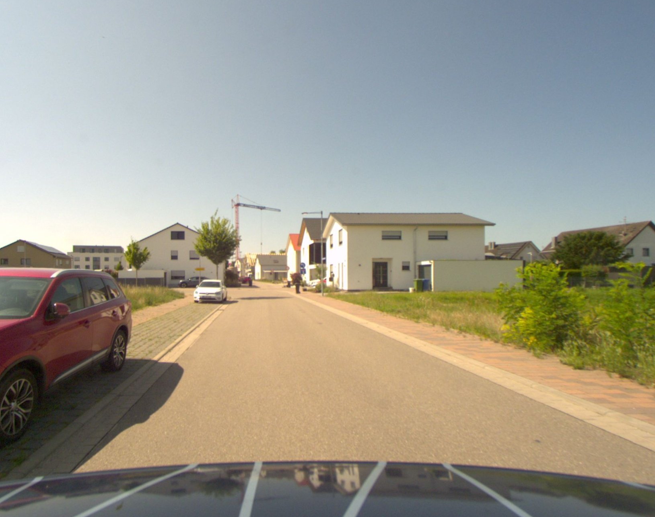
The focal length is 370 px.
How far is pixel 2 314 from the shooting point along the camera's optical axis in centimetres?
427

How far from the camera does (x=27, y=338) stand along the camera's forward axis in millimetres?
3172

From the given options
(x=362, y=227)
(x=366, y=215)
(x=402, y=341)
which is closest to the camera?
(x=402, y=341)

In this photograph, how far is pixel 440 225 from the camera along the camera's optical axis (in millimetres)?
33094

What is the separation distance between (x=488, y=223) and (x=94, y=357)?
111ft

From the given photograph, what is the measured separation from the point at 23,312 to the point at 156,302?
15362 millimetres

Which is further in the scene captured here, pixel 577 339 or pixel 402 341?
pixel 402 341

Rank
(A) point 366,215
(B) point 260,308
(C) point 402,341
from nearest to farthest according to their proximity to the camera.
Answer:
(C) point 402,341 < (B) point 260,308 < (A) point 366,215

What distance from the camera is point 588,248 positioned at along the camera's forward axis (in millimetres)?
55755

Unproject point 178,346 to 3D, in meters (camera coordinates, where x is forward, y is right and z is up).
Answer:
(8.34, -3.65, -2.15)

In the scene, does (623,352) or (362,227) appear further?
(362,227)

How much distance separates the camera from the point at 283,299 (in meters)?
26.4

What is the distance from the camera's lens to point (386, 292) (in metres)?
30.6

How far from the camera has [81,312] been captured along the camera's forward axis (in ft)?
14.2

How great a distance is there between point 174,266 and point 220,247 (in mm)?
26291

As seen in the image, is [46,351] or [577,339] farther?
[577,339]

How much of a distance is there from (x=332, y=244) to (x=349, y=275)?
7711mm

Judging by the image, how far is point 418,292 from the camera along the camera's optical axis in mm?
29742

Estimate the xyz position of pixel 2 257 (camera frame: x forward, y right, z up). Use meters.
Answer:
(64.85, -67.08, 0.42)

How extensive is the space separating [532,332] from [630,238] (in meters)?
70.1

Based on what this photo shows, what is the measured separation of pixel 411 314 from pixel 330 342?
18.2ft

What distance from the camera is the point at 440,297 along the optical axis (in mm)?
27603

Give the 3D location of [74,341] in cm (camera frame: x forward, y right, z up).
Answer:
(396, -310, -100)
